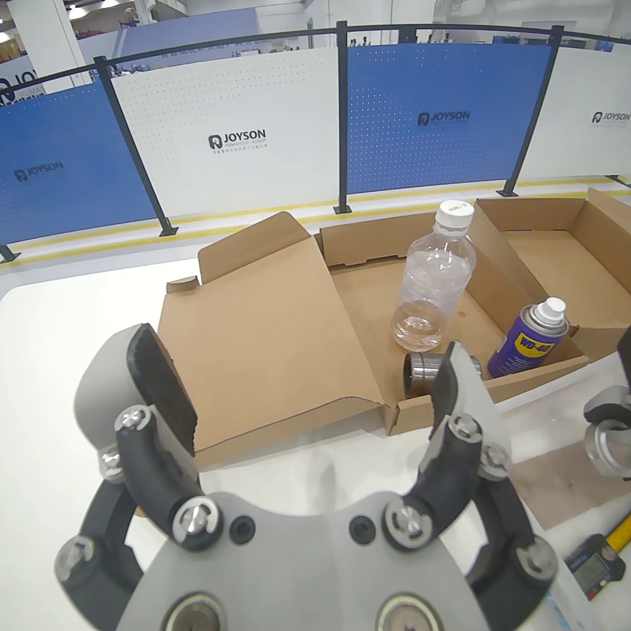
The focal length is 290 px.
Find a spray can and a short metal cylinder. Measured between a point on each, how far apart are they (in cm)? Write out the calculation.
Spray can: pixel (542, 325), depth ≈ 26.1 cm
Short metal cylinder: pixel (420, 367), depth ≈ 29.7 cm
Offset across the image ≈ 11.3 cm
Depth offset = 29.7 - 26.1 = 3.6 cm
Straight-line distance = sqrt(offset across the image^2 + depth offset^2) = sqrt(11.3^2 + 3.6^2) = 11.9 cm
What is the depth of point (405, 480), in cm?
27.3
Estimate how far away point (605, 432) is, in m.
0.23
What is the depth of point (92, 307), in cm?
48.6
